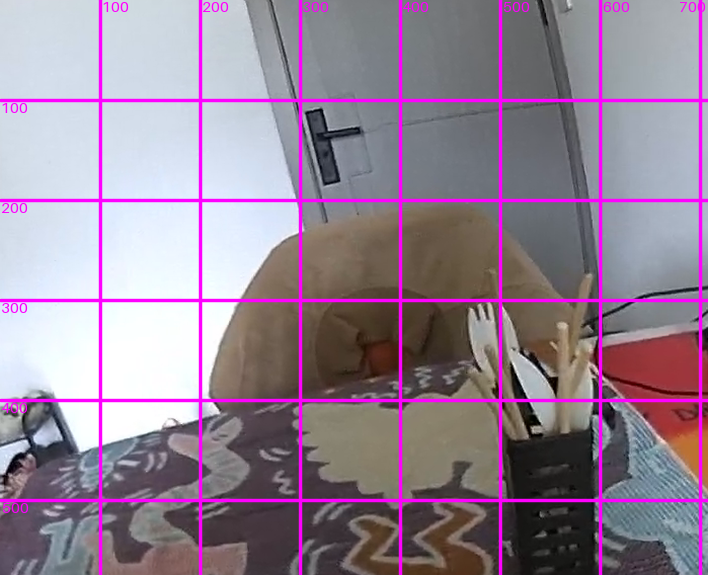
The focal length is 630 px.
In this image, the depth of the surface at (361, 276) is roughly 90 centimetres.
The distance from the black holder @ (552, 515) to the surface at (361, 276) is 63 centimetres.
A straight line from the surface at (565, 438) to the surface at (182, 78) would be 171 centimetres long.
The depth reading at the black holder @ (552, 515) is 29 centimetres.
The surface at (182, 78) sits 172 centimetres from the camera.
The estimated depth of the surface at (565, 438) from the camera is 28 centimetres.
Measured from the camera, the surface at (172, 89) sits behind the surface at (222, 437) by 108 centimetres.
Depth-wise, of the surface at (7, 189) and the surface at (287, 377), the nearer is the surface at (287, 377).
